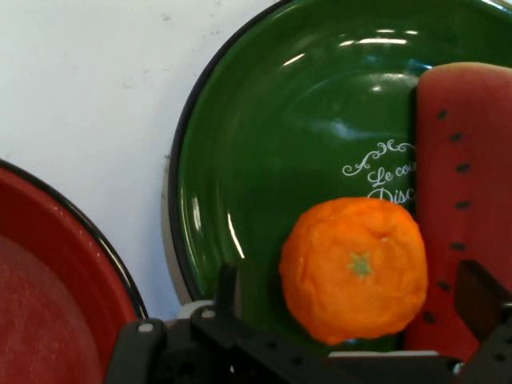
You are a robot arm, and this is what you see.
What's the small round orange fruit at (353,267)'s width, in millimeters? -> Looks like 60 millimeters.
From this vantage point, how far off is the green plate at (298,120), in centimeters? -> Approximately 25.5 centimeters.
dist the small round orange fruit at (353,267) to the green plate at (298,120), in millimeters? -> roughly 95 millimeters
